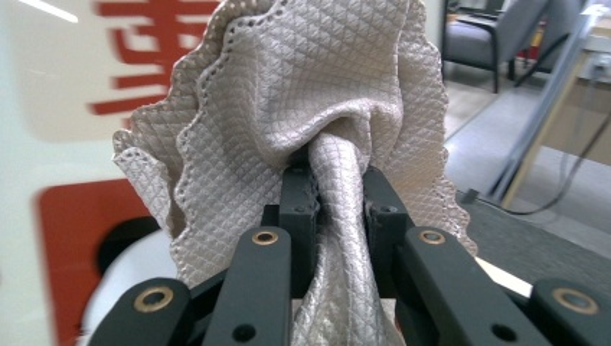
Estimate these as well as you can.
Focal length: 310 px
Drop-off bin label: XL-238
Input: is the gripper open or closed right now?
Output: It's closed on the fabric between its fingers.
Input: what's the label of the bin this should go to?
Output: XL-238
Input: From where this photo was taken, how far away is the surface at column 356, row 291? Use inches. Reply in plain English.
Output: Close to 2.8 inches.
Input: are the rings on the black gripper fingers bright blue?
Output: No, the rings on the gripper fingers are brass-coloured.
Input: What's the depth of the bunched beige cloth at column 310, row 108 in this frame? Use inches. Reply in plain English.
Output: Depth: 3.5 inches.
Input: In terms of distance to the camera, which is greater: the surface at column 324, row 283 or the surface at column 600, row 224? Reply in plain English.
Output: The surface at column 600, row 224 is the more distant one.
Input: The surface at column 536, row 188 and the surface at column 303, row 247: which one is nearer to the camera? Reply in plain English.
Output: The surface at column 303, row 247 is nearer.
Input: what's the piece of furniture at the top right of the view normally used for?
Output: sitting on
